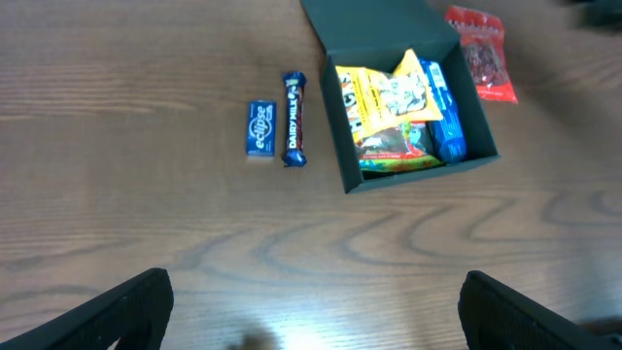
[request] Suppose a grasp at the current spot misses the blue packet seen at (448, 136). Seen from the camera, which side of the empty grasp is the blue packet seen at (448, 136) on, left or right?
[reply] right
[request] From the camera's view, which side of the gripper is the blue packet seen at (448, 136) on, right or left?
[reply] right
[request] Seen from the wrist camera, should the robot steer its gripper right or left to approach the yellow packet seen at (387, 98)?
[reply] right
